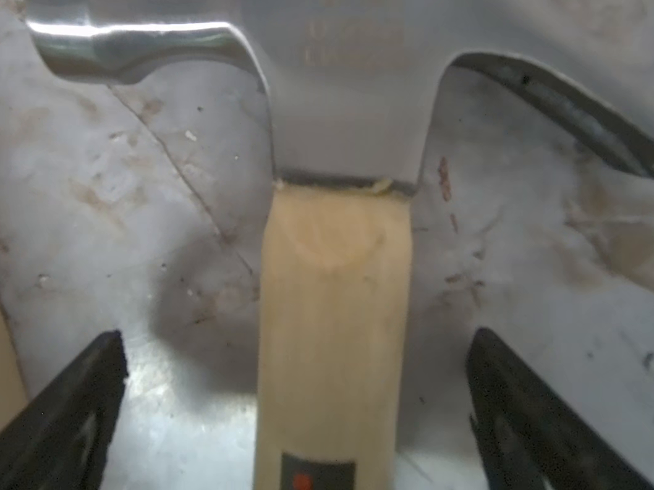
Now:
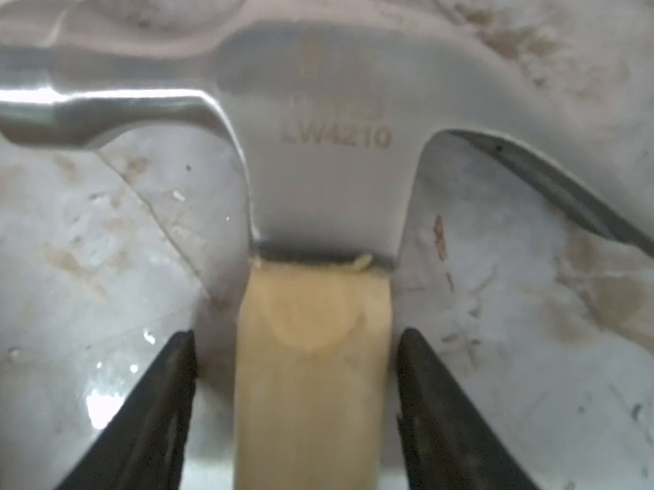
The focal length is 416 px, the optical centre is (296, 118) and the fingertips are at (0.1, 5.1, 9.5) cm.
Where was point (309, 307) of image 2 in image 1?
[330, 228]
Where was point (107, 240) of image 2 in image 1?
[125, 176]
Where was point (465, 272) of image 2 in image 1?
[470, 213]
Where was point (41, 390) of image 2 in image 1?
[67, 314]
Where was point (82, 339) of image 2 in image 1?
[103, 268]
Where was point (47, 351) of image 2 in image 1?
[72, 279]
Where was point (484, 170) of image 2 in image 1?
[491, 111]
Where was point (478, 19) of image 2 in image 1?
out of view
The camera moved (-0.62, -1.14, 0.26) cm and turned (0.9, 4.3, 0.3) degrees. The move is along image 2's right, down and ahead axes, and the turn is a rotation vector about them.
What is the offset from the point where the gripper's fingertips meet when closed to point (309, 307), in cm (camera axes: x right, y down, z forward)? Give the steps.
In image 1: (330, 228)
Lens distortion: small
With the camera's turn undone = (330, 228) rotated by (-0.9, -4.3, -0.3) degrees = (299, 235)
Disparity in y = 235 - 307 = -72 px
Pixels from centre = 235 - 118 = 117 px
Depth = (focal length * move down - pixels from centre * move ahead) / disparity = (416 * (-1.14) - 117 * 0.26) / (-72) = (-474.24 - 30.42) / (-72) = -504.66 / (-72) = 7.0 cm
Right of the camera ~ 0.2 cm
Down from the camera ~ 3.0 cm
From the fingertips = (right, down, depth) - fingertips = (0.2, 3.0, 7.0) - (0.1, 5.1, 9.5) = (0.1, -2.1, -2.5) cm
Between the fingers? no
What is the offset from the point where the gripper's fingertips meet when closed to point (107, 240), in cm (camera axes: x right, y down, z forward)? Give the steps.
In image 1: (125, 176)
Lens distortion: small, but non-square pixels can throw off triangulation
Estimated depth ~ 10.0 cm
Right of the camera ~ -4.5 cm
Down from the camera ~ 2.7 cm
From the fingertips = (right, down, depth) - fingertips = (-4.5, 2.7, 10.0) - (0.1, 5.1, 9.5) = (-4.6, -2.4, 0.5) cm
Between the fingers? no
